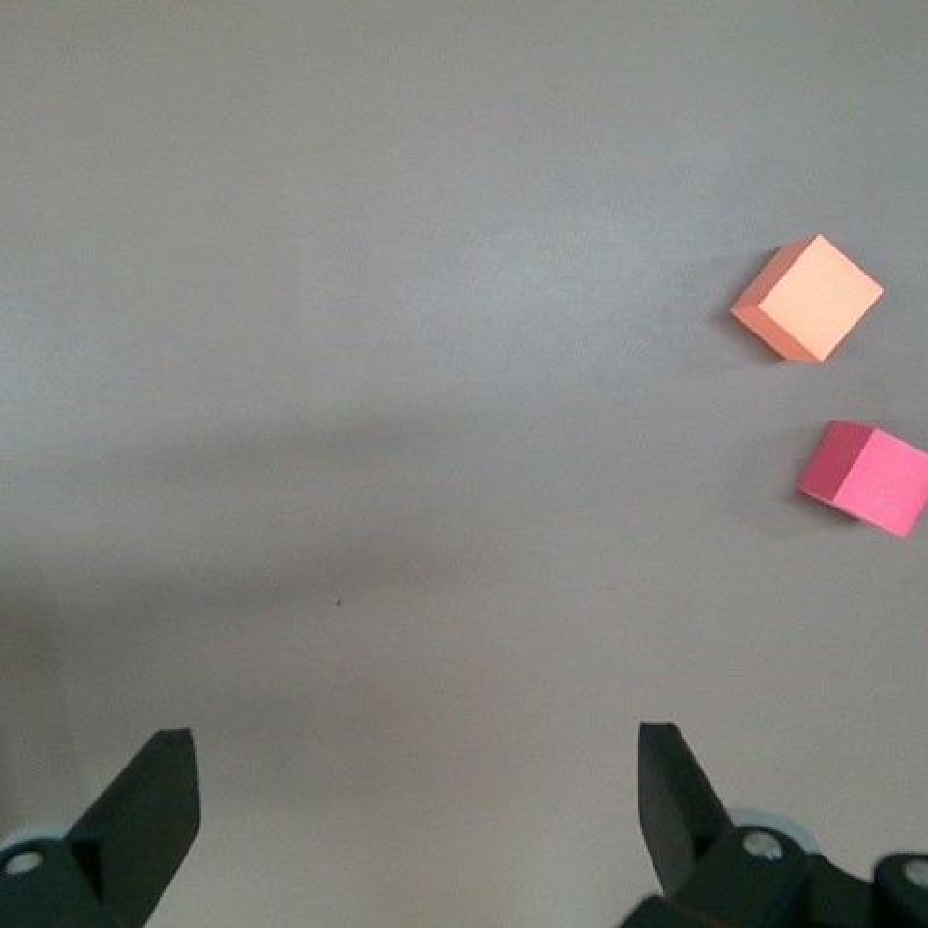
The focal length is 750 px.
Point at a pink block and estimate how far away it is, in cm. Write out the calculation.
Pixel: (865, 472)
Edge pixels: (852, 513), (891, 435)
Apparent size = sqrt((891 - 852)^2 + (513 - 435)^2) = 87 px
Real size: about 6.1 cm
Distance = focal length * real size / apparent size = 750 * 6.1 / 87 = 52.6 cm
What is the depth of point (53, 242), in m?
0.552
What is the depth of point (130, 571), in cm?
59.1
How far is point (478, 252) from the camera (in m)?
0.556
